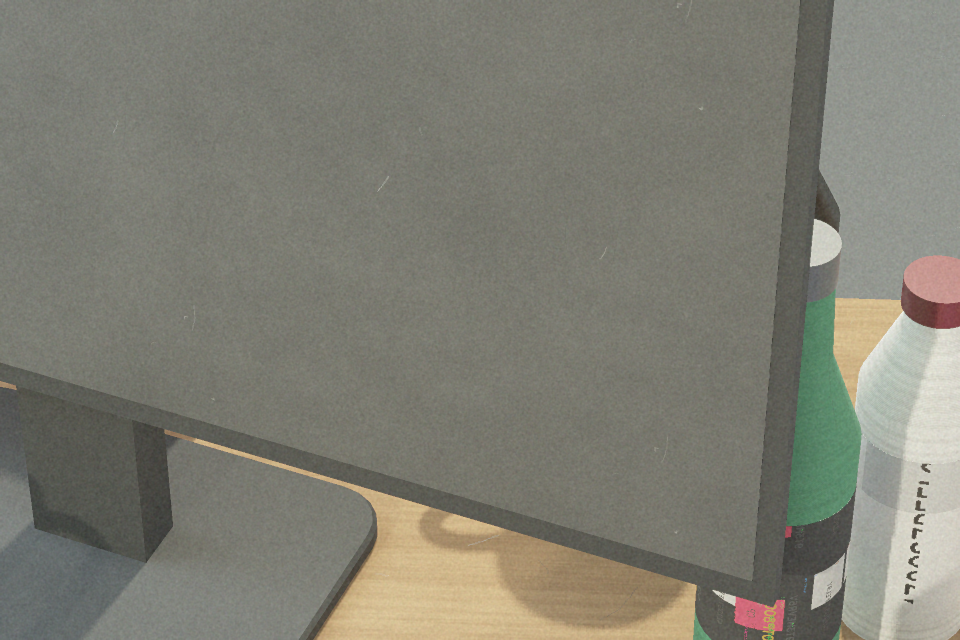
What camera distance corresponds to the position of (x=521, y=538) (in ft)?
4.262

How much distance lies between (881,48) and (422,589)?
5.784 feet

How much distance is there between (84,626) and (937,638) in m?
0.360

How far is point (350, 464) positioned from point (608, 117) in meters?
0.224

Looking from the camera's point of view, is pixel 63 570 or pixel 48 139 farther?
pixel 63 570

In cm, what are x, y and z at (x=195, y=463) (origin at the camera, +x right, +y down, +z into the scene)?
(-12.7, 6.4, 132.2)

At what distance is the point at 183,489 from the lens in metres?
1.309

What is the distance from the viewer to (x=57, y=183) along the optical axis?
44.87 inches

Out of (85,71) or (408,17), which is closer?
(408,17)

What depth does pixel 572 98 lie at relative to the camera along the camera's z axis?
1.013m

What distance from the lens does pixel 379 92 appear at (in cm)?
104.6

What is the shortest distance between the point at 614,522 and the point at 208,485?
0.823 feet

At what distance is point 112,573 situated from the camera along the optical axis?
1.268 meters

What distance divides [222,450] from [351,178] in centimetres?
29.8

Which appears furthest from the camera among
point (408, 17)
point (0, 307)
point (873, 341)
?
point (873, 341)

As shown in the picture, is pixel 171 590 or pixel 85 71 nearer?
pixel 85 71

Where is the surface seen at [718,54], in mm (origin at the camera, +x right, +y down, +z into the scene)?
(79, -88, 977)

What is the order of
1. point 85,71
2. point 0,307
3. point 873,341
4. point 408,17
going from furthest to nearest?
1. point 873,341
2. point 0,307
3. point 85,71
4. point 408,17

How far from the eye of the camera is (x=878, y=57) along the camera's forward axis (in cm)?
292.9

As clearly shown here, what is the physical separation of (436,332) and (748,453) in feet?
0.412

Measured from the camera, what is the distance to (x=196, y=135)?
1095 mm

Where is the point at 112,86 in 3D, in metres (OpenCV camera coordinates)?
(-0.137, -0.087, 1.097)

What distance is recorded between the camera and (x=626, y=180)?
40.36 inches
